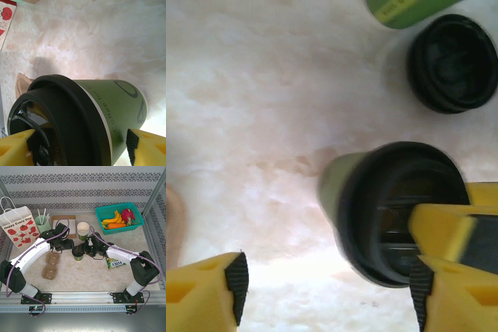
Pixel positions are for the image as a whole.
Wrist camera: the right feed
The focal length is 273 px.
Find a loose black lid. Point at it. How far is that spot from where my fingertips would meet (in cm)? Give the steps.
Where the fingertips would meet: pixel (329, 267), depth ≈ 9.4 cm
Loose black lid: pixel (453, 62), depth ≈ 26.2 cm
Forward = object depth - fingertip depth = 26.2 - 9.4 = 16.8 cm
Right of the fingertips ≈ 12.2 cm
Down from the fingertips ≈ -13.7 cm
Distance = sqrt(forward^2 + right^2 + down^2) = sqrt(16.8^2 + 12.2^2 + (-13.7)^2) = 24.9 cm
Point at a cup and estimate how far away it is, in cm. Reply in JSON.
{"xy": [387, 207], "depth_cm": 14.9}
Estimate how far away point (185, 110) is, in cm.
22.1
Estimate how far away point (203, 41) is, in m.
0.219
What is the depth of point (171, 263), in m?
0.185
